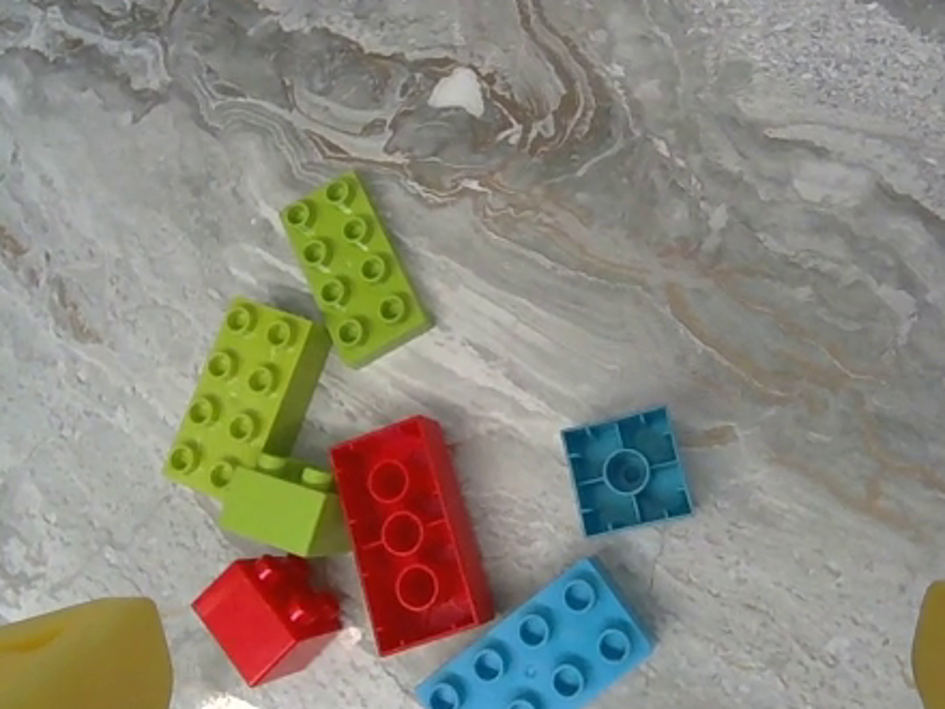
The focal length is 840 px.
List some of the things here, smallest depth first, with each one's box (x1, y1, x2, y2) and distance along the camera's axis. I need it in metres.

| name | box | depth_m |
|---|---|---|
| red toy brick | [193, 556, 341, 685] | 0.241 |
| light blue toy brick | [563, 408, 694, 535] | 0.246 |
| lime green toy brick | [219, 455, 350, 559] | 0.248 |
| red toy brick | [331, 417, 494, 655] | 0.254 |
| lime green toy brick | [163, 299, 331, 496] | 0.274 |
| lime green toy brick | [281, 172, 432, 367] | 0.281 |

